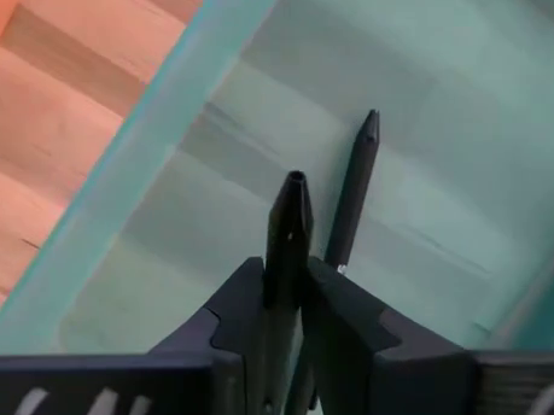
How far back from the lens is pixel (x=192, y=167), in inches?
6.2 inches.
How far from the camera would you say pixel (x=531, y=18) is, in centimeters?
17.0 centimeters.
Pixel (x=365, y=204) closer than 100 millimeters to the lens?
No.
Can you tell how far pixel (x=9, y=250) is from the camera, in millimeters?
154 millimeters.
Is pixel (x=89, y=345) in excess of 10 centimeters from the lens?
Yes.
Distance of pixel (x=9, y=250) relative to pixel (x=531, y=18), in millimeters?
239 millimeters.
